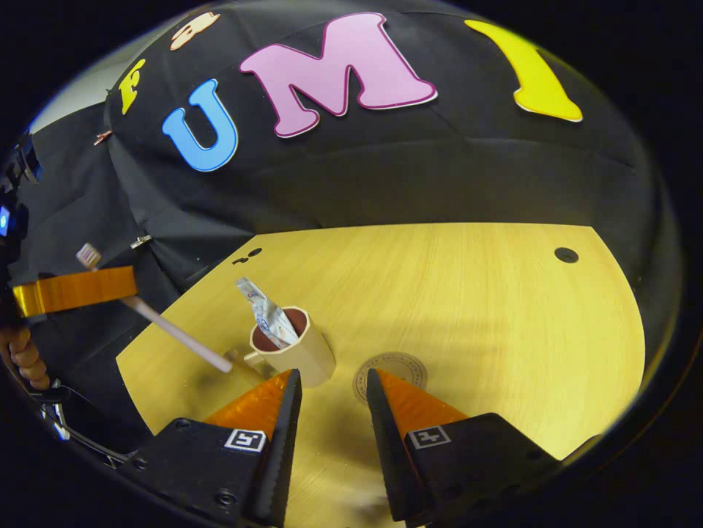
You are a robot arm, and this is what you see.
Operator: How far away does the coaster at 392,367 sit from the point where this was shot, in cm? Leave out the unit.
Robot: 25.1
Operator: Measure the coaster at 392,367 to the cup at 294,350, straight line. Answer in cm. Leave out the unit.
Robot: 12.1
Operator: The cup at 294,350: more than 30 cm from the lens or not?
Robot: No.
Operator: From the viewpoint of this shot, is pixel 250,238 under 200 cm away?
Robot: Yes.
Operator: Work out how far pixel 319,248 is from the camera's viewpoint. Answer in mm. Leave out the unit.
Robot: 588
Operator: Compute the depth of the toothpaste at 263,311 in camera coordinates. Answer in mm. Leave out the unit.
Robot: 223
